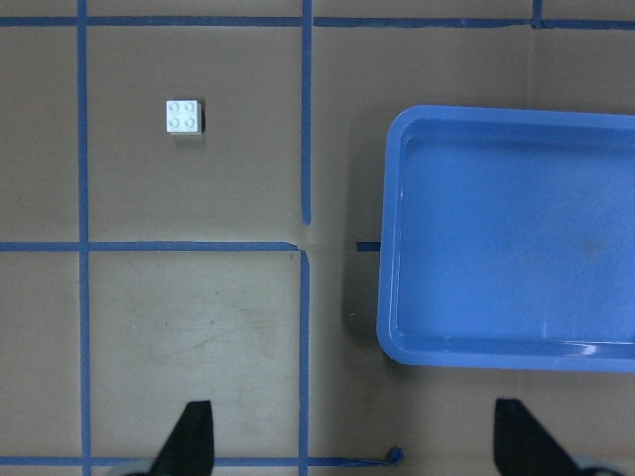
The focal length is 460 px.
Operator: how far left or right do the fingers have to go to be in line with the blue tray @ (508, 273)
Robot: Right: 7.5 inches.
Operator: Is the gripper going to be short of the blue tray even after moving 9 inches in the direction it points? Yes or no?
Robot: Yes.
